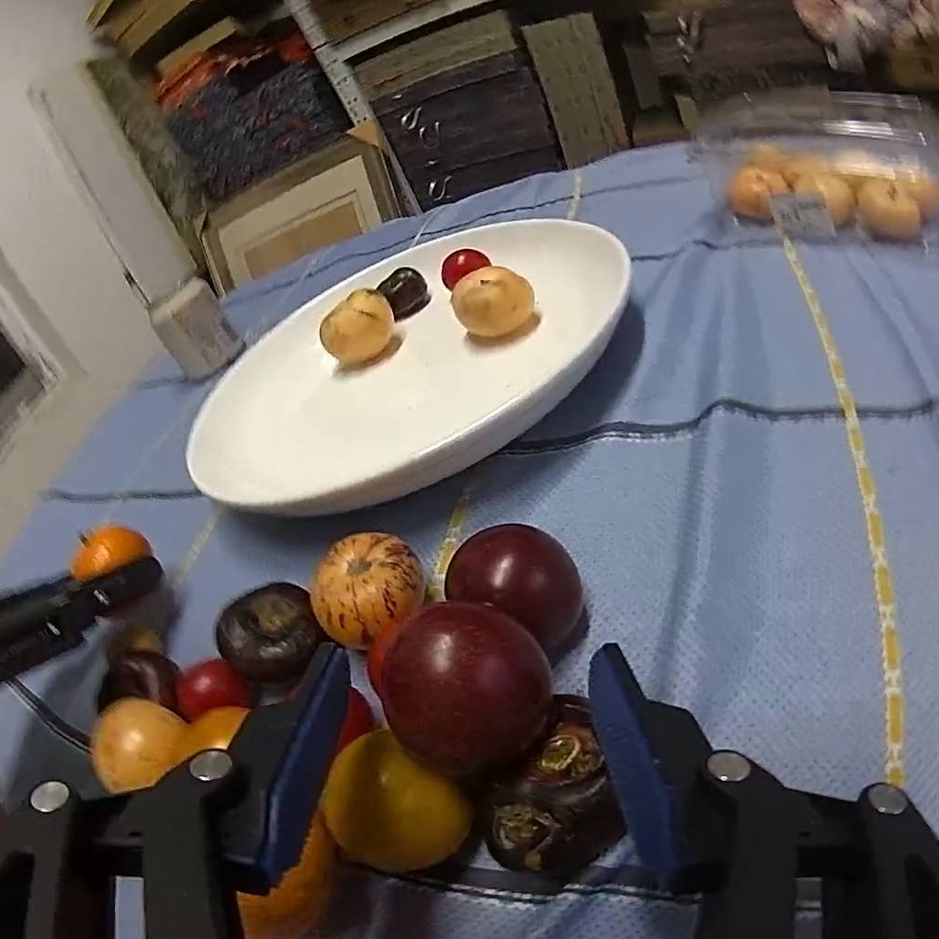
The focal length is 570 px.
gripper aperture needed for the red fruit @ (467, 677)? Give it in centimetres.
3.7
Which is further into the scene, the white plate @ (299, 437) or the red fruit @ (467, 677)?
white plate
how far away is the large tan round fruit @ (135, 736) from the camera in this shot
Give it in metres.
0.155
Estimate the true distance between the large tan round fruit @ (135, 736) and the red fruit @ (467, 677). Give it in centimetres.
12.4
